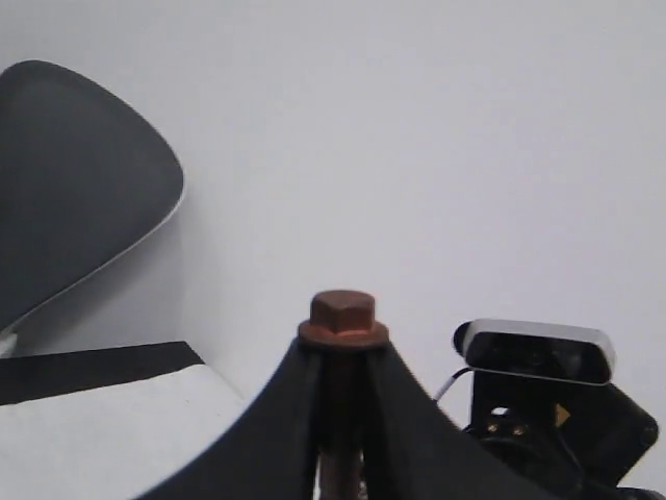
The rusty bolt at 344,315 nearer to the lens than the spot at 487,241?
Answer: yep
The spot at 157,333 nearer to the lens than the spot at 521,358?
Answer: nope
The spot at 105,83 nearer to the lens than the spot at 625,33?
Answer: nope
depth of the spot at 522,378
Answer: That's 271 mm.
